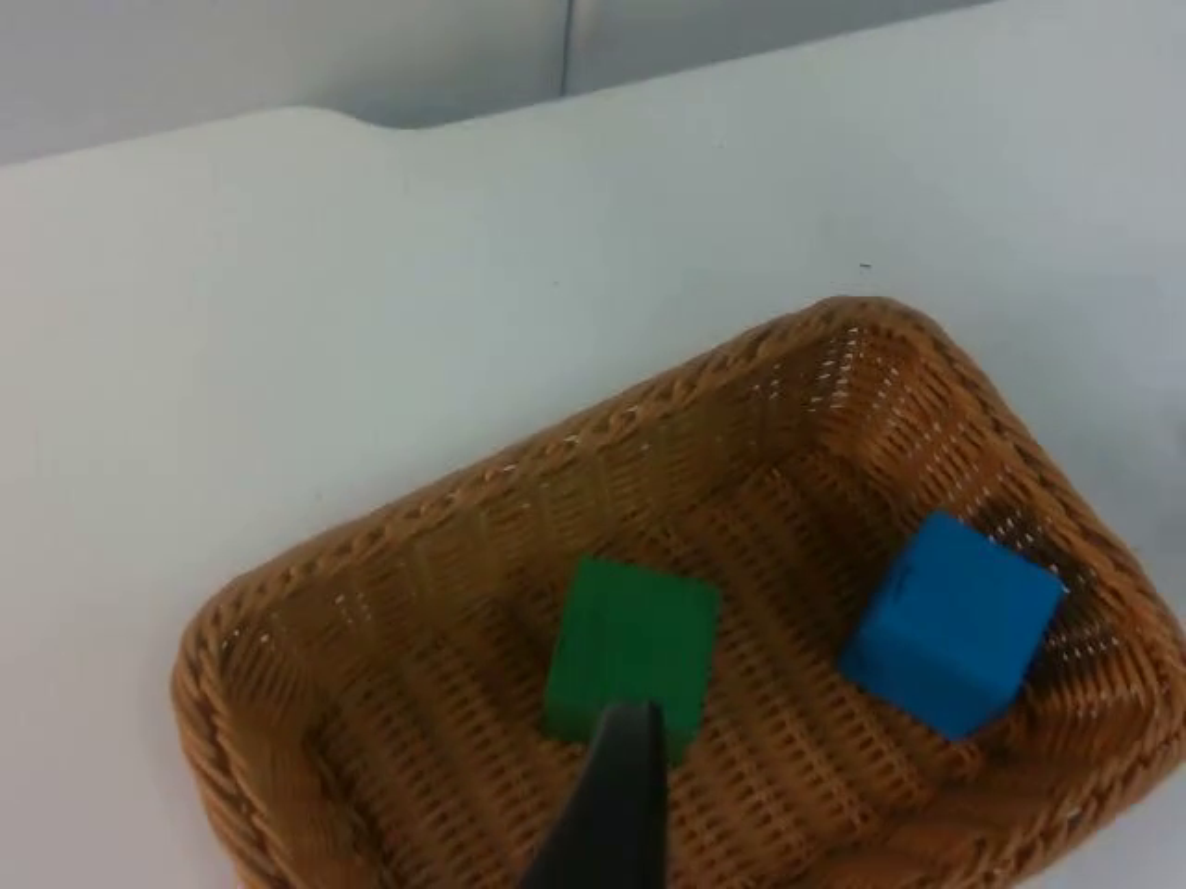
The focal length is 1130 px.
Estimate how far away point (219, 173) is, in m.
0.499
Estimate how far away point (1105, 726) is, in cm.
38.0
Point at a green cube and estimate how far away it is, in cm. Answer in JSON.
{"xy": [630, 645], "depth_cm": 35.6}
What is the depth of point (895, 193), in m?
0.531
